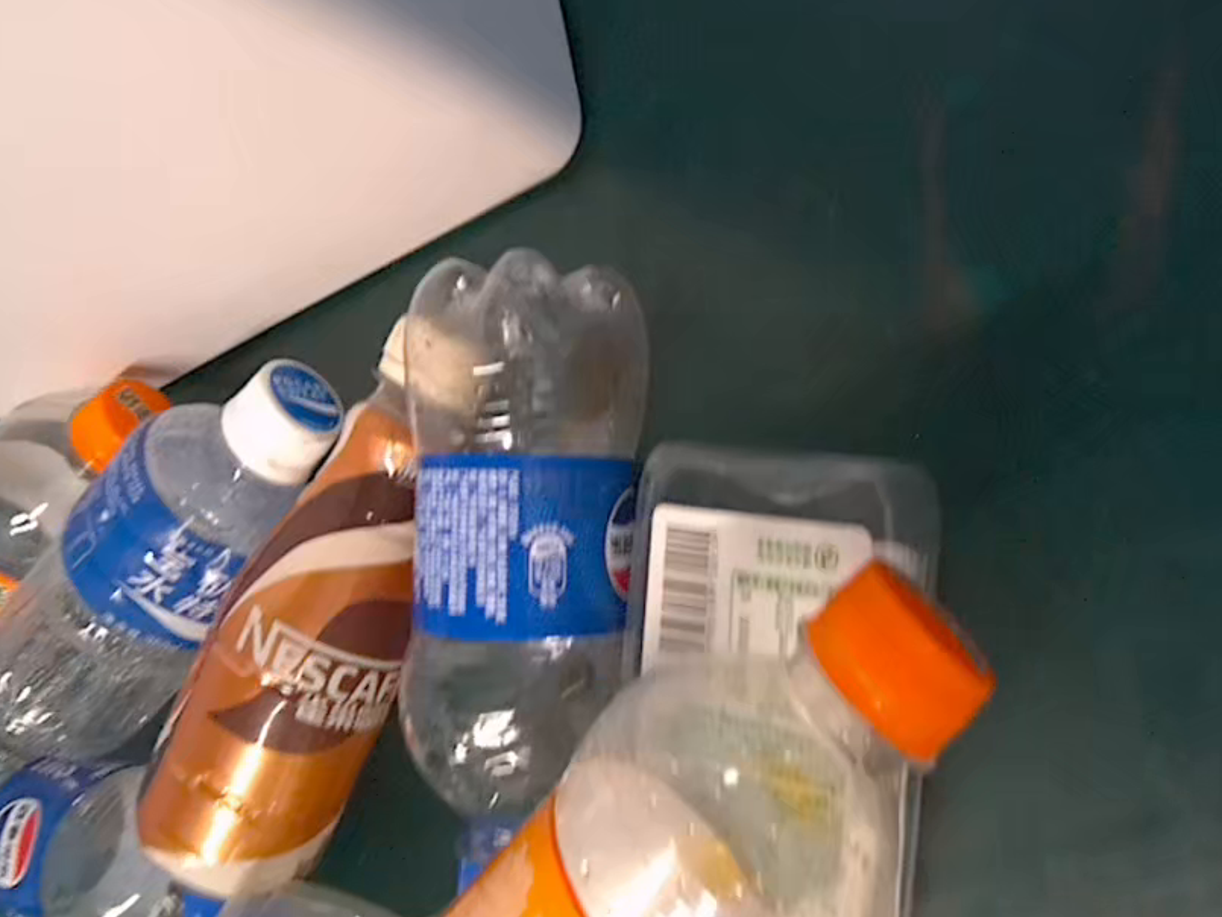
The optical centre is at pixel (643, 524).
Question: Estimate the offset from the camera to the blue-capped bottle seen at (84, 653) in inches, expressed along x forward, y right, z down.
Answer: (12.9, -7.3, 2.0)

